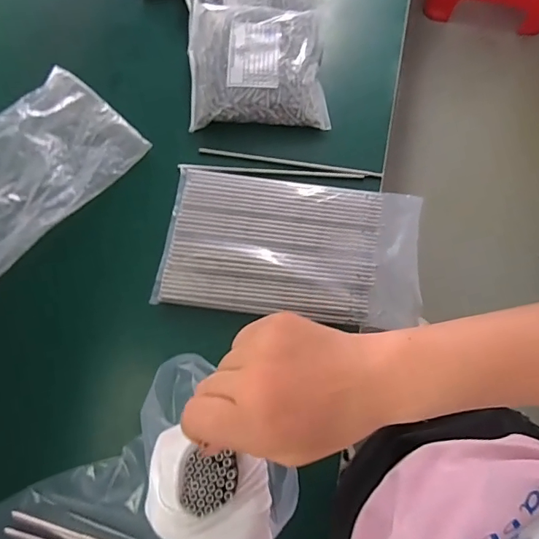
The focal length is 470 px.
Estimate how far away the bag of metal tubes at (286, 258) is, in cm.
60.7
